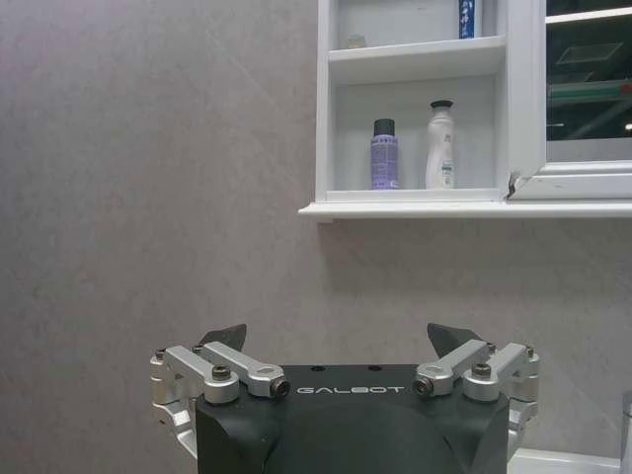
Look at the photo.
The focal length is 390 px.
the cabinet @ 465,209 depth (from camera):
52.9 centimetres
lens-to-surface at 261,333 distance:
71.9 centimetres
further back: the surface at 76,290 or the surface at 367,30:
the surface at 76,290
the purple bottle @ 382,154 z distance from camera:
61.1 centimetres
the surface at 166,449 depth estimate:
75.7 centimetres
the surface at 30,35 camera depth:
84.9 centimetres
